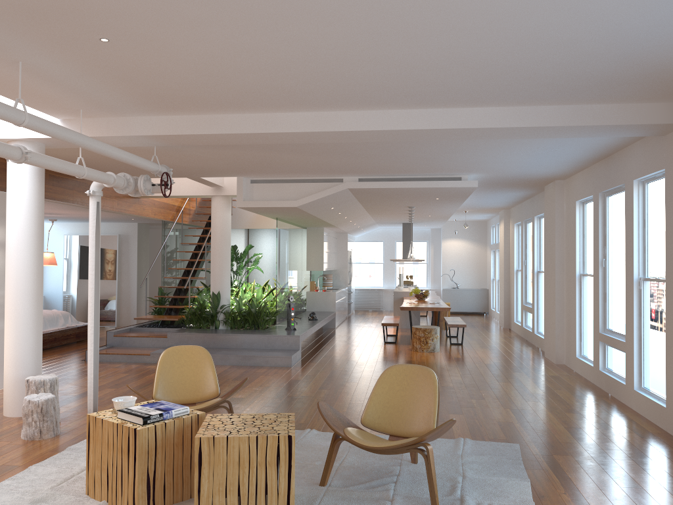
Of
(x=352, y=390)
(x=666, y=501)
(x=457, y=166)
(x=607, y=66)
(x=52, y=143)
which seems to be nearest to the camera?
(x=666, y=501)

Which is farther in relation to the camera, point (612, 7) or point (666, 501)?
point (666, 501)

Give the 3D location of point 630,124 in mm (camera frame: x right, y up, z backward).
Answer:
(2421, 1052, -4799)

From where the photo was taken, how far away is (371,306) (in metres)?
18.1

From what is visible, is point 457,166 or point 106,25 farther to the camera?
point 457,166

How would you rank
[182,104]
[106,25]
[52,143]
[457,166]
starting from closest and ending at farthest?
[106,25] < [182,104] < [52,143] < [457,166]

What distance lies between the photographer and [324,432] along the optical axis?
5.04 m

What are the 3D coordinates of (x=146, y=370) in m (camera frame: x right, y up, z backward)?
(-2.57, -1.60, -7.89)

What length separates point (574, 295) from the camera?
8.03 m

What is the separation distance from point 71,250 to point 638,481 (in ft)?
40.8

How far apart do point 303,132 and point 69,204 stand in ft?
15.8

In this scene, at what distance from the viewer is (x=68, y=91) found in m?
4.53

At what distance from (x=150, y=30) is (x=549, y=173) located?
613cm

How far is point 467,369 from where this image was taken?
8070mm

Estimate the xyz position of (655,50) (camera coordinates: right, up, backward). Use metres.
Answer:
(1.97, 1.25, -3.61)

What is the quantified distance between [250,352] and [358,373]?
1.78 m

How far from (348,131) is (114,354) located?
5433mm

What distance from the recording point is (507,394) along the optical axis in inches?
258

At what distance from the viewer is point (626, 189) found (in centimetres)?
614

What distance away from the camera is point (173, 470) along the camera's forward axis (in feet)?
11.6

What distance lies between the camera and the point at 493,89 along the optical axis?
4415 millimetres

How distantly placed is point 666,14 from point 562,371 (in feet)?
19.3

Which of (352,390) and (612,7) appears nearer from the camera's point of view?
(612,7)
